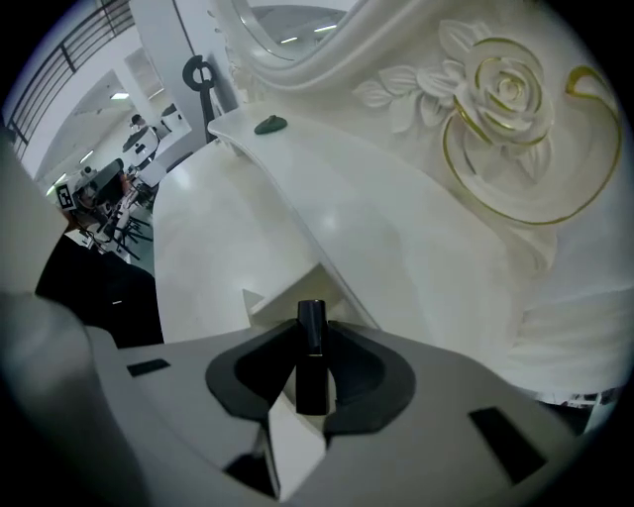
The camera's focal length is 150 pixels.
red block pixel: Not in the image
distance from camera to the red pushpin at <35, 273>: Red pushpin not visible
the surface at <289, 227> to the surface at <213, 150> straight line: 18.9 inches
